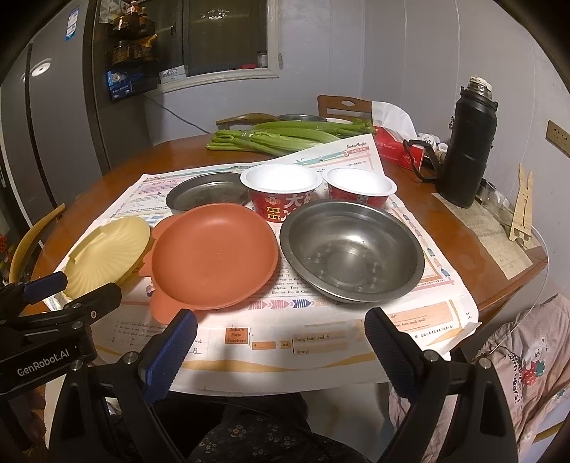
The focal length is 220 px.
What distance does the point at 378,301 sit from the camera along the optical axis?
154 mm

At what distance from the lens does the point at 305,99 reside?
125.0 centimetres

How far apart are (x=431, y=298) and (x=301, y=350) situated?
0.154 metres

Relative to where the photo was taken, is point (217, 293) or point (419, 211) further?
point (419, 211)

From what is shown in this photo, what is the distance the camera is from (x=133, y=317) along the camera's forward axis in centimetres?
17.4

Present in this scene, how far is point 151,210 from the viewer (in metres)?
0.319

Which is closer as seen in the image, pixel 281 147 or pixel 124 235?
pixel 124 235

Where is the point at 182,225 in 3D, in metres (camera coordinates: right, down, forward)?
(-0.125, -0.029, 0.251)

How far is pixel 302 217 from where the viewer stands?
0.768ft

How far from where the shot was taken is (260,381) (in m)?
0.142

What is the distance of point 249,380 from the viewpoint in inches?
5.61

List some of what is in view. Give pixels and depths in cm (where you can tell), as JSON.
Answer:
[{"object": "tabletop", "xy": [506, 285]}, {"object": "steel bowl", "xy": [351, 249], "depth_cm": 24.8}, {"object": "flask", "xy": [469, 142]}, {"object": "paper bowls", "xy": [281, 191]}]

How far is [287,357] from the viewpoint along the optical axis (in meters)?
0.158

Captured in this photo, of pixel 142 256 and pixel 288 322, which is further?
pixel 142 256

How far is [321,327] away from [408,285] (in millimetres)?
83

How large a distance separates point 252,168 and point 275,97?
129.1cm

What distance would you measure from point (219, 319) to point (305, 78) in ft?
5.135

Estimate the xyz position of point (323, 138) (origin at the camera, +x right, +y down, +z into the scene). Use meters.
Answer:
(0.087, -0.238, 0.421)
